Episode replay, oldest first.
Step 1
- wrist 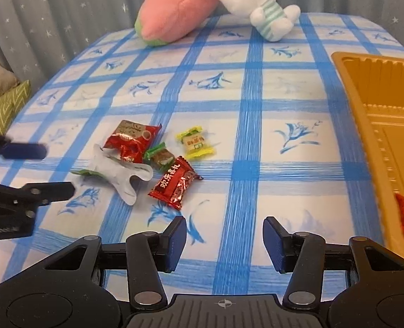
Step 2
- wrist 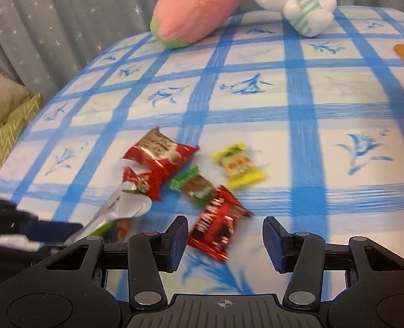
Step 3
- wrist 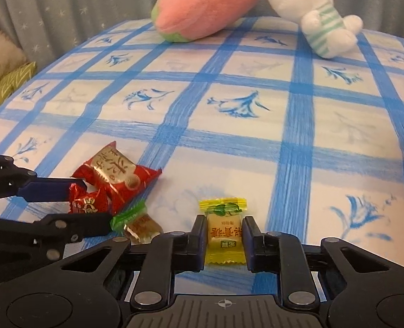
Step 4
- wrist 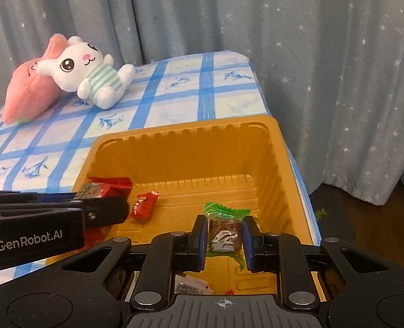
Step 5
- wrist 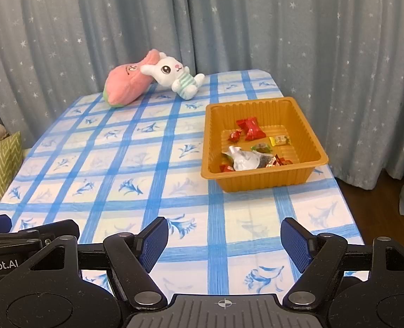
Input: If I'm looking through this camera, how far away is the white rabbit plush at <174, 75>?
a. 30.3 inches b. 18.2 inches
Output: a.
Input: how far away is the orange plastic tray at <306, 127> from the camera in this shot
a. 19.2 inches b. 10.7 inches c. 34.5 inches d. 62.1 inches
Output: a.
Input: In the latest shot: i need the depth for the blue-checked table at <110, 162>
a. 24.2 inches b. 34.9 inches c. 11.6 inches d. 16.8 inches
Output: a.
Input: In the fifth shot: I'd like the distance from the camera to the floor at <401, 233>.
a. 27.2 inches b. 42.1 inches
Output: b.
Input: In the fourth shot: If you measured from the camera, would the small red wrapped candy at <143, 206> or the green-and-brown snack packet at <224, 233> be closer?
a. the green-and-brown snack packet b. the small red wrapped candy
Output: a.
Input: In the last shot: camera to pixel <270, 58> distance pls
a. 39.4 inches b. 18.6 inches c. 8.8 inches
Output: a.
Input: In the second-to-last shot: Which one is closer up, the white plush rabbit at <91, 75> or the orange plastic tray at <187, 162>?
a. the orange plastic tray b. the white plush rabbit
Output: a.
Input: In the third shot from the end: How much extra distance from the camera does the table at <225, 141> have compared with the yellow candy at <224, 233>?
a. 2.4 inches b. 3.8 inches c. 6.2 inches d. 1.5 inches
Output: b.
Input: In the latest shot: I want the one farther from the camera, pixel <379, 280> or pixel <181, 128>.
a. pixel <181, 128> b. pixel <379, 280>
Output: a.
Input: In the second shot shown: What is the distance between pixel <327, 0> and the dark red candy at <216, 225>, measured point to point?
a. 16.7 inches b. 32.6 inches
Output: a.
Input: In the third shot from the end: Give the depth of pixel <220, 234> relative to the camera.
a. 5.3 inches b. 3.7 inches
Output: a.
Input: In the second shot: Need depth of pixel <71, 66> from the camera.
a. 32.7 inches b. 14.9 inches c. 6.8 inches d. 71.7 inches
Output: a.
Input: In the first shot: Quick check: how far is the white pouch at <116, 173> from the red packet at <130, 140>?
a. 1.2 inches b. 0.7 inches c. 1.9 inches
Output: c.
